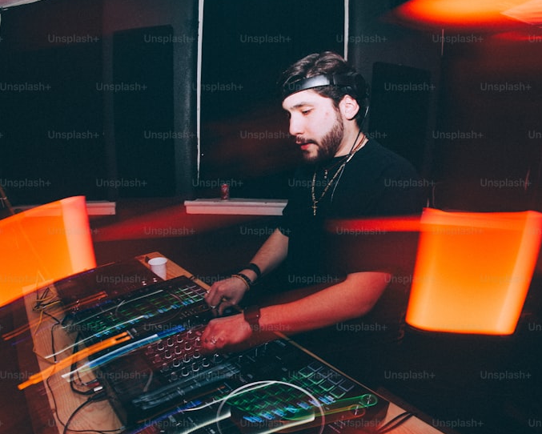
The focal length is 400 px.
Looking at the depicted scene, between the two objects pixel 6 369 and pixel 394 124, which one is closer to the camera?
pixel 6 369

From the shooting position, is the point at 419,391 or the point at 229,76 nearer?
the point at 419,391

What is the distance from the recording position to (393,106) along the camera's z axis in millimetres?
3830

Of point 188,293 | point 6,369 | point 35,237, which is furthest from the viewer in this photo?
point 6,369

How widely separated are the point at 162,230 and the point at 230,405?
3.04 m

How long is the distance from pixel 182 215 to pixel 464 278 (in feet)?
8.37

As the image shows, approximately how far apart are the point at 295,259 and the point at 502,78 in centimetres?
325

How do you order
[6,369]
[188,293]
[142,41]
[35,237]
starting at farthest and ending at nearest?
[142,41]
[6,369]
[35,237]
[188,293]

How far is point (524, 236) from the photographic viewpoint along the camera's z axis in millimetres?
1759

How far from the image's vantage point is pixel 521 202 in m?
4.16

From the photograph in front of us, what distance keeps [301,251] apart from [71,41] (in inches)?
134

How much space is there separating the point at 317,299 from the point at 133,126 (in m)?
2.78

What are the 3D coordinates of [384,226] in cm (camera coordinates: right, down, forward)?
(43, 4, 157)

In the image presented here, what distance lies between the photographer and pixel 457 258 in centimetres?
194

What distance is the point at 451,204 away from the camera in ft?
14.2

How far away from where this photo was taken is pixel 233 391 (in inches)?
38.4

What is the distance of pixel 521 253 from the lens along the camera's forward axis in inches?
70.1

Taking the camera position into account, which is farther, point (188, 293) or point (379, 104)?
point (379, 104)

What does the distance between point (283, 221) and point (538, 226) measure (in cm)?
109

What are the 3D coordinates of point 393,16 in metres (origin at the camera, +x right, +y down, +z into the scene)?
(1.04, -1.72, 3.69)

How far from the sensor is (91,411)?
105 cm

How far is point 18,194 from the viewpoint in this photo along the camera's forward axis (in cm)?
420

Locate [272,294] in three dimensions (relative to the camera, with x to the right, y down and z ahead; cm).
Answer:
(0, 40, 202)
